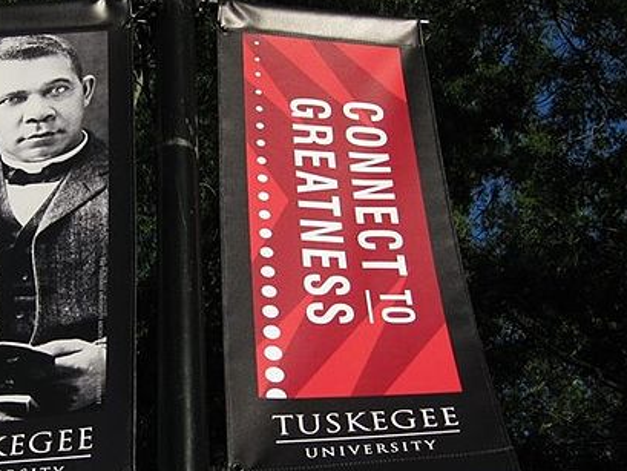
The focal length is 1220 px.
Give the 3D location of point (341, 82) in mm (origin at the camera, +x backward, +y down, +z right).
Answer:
(-4967, -619, 109)

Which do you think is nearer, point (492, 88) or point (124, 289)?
point (124, 289)

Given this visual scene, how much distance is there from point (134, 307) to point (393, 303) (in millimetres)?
920

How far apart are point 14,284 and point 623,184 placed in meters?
10.8

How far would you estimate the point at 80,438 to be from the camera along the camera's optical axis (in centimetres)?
374

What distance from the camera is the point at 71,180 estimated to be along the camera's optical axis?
4360 mm

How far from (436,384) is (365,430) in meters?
0.37

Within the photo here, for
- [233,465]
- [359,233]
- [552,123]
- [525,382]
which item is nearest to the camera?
[233,465]

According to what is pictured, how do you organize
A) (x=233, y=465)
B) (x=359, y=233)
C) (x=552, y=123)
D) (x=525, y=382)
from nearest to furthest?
1. (x=233, y=465)
2. (x=359, y=233)
3. (x=552, y=123)
4. (x=525, y=382)

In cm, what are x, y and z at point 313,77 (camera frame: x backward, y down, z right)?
(-492, -63, 0)

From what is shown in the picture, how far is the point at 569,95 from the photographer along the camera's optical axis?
13504 mm

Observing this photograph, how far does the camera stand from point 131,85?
4.64 metres

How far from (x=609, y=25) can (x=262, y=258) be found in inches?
384

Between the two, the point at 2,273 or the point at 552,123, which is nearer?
the point at 2,273

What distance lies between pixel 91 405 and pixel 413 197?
5.06 ft

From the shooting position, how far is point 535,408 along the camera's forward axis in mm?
17830

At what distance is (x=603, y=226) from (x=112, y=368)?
11.2 metres

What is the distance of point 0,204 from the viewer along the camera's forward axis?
4.29 meters

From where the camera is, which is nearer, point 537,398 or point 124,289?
point 124,289

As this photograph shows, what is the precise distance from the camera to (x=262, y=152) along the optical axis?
4.56m

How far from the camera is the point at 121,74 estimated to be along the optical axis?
466 cm

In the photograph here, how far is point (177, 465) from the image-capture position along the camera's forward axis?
362cm

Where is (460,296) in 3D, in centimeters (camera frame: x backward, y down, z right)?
(-449, 22, 53)
